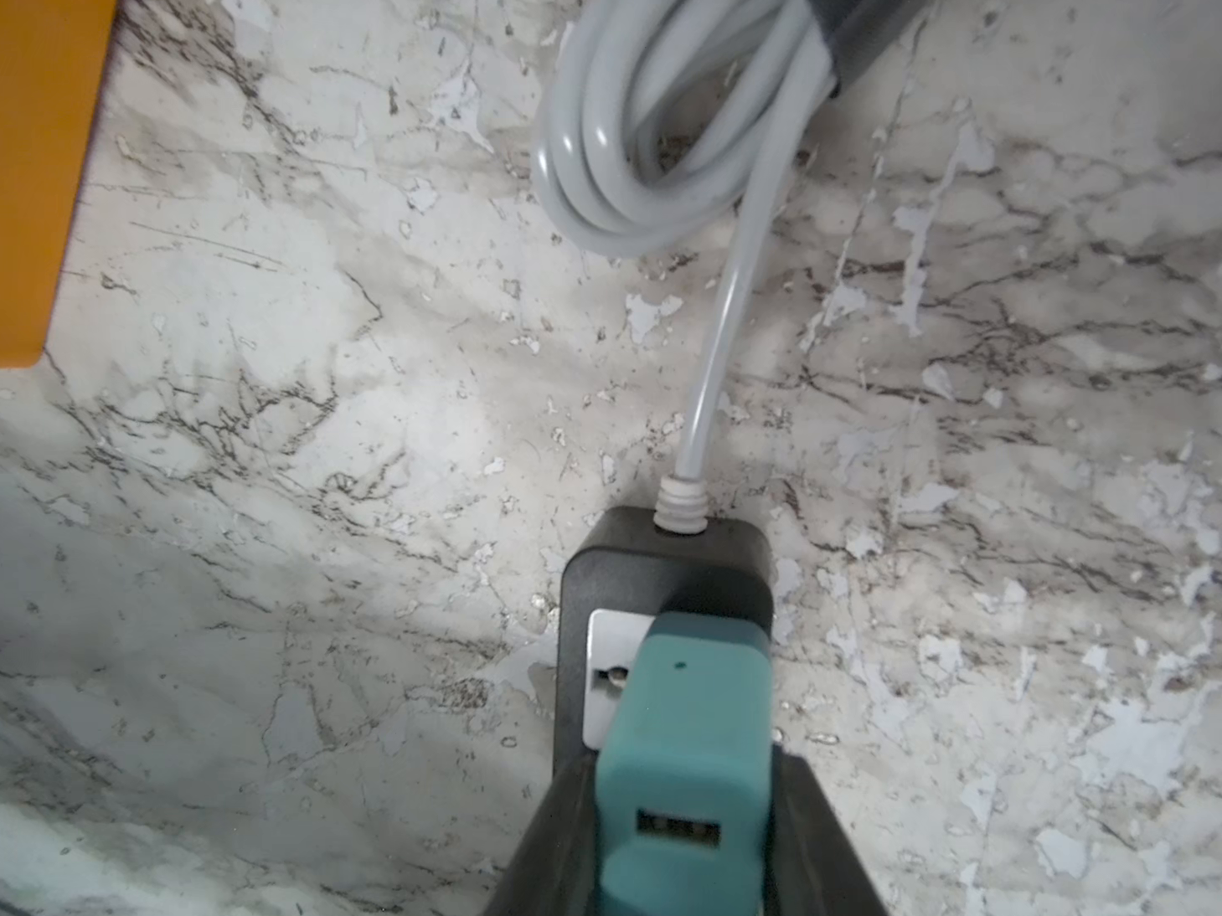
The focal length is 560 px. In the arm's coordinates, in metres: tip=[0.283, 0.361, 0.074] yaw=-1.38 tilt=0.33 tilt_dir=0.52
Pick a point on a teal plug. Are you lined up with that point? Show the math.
Teal plug: pixel (686, 760)
Going straight down, the gripper lands at: (694, 629)
Gap right in the image ≈ 0.004 m
Gap up in the image ≈ 0.017 m, after correcting for the viewing angle (in raw pixels, the point is below the landing spot)
Image right, in the arm's axes = (cos(yaw), sin(yaw)) = (cos(-1.38), sin(-1.38)) = (0.190, -0.982)
Image up, in the arm's axes = (-sin(yaw), cos(yaw)) = (0.982, 0.190)
Move = gap right × image right + gap up × image up = 0.004 × (0.190, -0.982) + 0.017 × (0.982, 0.190) = (0.017, -0.001) m
Target = tip + move = (0.283, 0.361) + (0.017, -0.001) = (0.300, 0.360) m
Length of the move = √(0.017² + (-0.001)²) = 0.017 m
Lined up (within 0.02 m)? 0.017 < 0.02, so yes
